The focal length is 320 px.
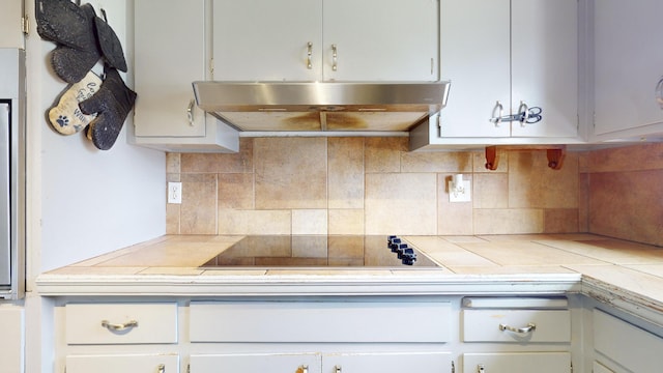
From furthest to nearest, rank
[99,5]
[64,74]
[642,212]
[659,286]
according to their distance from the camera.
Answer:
[642,212], [99,5], [64,74], [659,286]

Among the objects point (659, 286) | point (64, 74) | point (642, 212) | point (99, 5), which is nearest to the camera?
point (659, 286)

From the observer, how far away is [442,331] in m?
0.90

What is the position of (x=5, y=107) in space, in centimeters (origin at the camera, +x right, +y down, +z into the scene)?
(-86, -21, 84)

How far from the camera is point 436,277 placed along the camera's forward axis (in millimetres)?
878

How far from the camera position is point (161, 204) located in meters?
1.51

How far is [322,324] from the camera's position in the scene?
900 mm

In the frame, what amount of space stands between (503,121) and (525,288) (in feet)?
2.06

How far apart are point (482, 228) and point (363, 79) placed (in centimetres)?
94

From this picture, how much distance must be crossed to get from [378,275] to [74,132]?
0.99 meters

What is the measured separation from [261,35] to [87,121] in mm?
642

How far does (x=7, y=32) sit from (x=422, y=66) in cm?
125

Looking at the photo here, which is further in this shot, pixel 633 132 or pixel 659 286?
pixel 633 132

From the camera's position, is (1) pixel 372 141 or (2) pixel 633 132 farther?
(1) pixel 372 141

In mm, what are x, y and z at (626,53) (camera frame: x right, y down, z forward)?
(972, -439, 1050)

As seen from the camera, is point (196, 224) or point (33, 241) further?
point (196, 224)

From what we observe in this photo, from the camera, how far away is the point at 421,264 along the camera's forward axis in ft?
3.20

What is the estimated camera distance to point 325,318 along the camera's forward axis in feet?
2.95

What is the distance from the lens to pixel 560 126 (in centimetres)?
121

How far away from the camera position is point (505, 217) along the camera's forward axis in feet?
5.08

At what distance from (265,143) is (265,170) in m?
0.13

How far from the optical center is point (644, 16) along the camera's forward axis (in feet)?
3.21

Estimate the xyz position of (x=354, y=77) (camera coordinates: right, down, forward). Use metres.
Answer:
(0.09, -0.41, 1.18)
